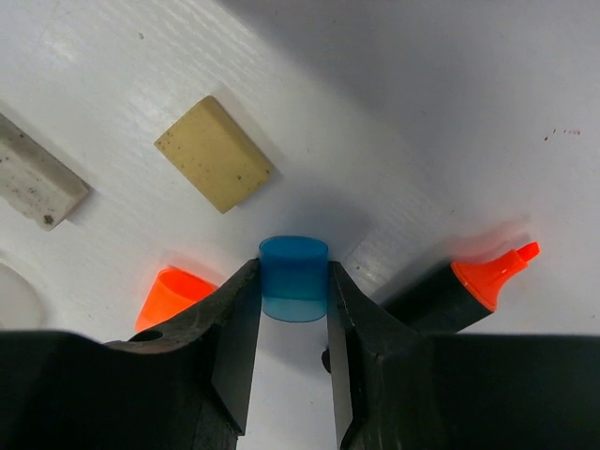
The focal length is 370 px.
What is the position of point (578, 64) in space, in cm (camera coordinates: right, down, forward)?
(8.2, -4.8, 11.0)

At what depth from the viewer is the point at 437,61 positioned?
11.1 cm

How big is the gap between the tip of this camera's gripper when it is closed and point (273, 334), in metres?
0.040

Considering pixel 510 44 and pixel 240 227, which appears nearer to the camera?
pixel 510 44

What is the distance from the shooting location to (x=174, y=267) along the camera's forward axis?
0.503ft

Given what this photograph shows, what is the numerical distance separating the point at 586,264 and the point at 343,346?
13.1cm

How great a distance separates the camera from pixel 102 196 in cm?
13.8

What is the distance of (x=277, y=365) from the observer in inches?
7.09

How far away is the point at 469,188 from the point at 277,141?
0.230 ft

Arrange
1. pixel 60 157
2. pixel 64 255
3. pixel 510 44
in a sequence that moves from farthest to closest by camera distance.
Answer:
pixel 64 255, pixel 60 157, pixel 510 44

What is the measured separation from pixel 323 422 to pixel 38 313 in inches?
6.03

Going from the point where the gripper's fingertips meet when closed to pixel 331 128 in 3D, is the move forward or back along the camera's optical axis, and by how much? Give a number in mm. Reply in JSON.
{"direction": "back", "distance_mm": 26}

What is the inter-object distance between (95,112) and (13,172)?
0.034 meters

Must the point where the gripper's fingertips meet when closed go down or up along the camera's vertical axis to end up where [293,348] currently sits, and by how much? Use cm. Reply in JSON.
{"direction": "down", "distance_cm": 4.0}

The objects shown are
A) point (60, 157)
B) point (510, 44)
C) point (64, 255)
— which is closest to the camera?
point (510, 44)

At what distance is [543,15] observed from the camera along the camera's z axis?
0.342ft

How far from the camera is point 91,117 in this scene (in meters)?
0.124

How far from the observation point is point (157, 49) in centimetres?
11.3

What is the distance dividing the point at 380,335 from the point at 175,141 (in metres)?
0.084

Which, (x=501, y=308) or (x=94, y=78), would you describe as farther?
(x=501, y=308)

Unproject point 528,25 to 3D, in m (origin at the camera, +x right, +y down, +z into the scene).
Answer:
(0.064, -0.057, 0.106)

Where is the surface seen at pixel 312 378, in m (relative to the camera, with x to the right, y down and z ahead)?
(0.002, 0.078, 0.184)

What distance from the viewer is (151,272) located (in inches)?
6.12

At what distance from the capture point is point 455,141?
0.123 m

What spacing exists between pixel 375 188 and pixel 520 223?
57 millimetres

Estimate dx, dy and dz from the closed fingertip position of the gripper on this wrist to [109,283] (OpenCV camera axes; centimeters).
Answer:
(-8.1, 0.8, 1.0)

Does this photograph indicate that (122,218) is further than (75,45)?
Yes
